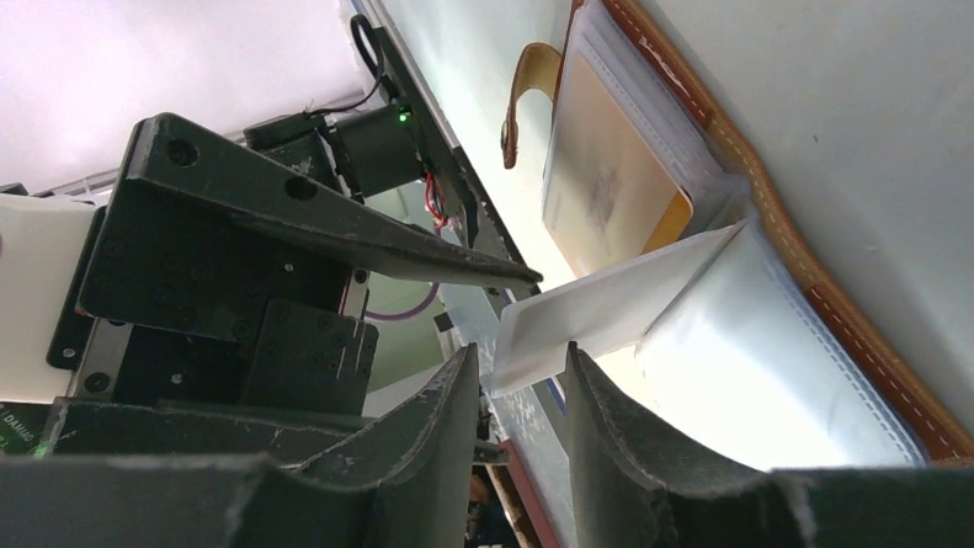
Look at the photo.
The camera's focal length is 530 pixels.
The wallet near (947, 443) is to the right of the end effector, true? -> yes
